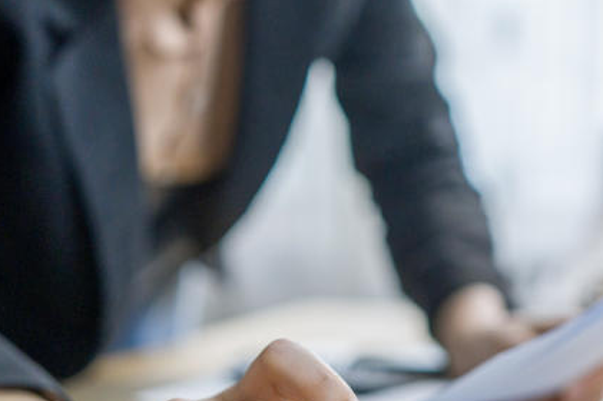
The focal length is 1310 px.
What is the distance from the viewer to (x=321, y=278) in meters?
2.67

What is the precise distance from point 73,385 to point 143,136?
22 cm

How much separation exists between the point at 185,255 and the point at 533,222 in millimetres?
1366

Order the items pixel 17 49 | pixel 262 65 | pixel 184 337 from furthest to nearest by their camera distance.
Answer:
pixel 184 337, pixel 262 65, pixel 17 49

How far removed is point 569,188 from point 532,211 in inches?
3.4

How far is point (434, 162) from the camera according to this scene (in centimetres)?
120

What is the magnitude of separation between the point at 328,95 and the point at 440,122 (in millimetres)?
1494

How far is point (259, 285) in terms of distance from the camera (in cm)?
268

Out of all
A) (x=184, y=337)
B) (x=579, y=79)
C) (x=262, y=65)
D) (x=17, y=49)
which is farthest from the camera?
(x=579, y=79)

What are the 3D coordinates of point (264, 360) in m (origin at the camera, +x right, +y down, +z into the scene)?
(-0.01, 0.06, 0.53)

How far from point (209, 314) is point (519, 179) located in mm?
675

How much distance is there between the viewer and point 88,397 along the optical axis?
1025 mm

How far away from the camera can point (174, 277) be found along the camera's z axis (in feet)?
4.62

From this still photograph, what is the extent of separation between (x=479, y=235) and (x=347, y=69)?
9.5 inches

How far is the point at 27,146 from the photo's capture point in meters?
0.95

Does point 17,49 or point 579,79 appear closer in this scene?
point 17,49

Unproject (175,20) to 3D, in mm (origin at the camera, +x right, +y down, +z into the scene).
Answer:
(-107, -153, 1124)

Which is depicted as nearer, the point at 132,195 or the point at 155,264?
the point at 132,195

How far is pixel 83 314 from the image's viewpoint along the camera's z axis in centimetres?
107

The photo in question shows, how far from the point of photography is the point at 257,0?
1.14m

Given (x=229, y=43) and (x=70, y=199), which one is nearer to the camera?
(x=70, y=199)

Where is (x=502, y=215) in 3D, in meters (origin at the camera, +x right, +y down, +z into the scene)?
(0.40, 0.03, 2.57)

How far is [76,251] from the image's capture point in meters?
1.04
